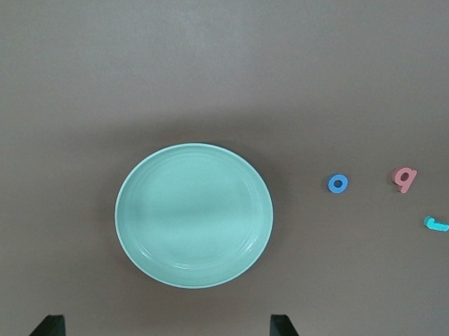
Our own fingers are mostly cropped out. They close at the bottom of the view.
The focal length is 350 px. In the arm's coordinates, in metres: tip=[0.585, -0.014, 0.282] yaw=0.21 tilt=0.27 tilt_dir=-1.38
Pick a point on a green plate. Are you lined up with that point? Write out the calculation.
Green plate: at (193, 215)
Going straight down, the gripper lands at: (182, 160)
Offset right in the image ≈ 0.013 m
Offset up in the image ≈ -0.074 m
Image right, in the arm's axes = (cos(yaw), sin(yaw)) = (cos(0.21), sin(0.21)) = (0.978, 0.208)
Image up, in the arm's axes = (-sin(yaw), cos(yaw)) = (-0.208, 0.978)
Move = offset right × image right + offset up × image up = 0.013 × (0.978, 0.208) + (-0.074) × (-0.208, 0.978) = (0.028, -0.070) m
Target = tip + move = (0.585, -0.014) + (0.028, -0.070) = (0.613, -0.084) m
Distance to move = √(0.028² + (-0.070)²) = 0.075 m
Lined up (within 0.02 m)? 0.075 ≥ 0.02, so no
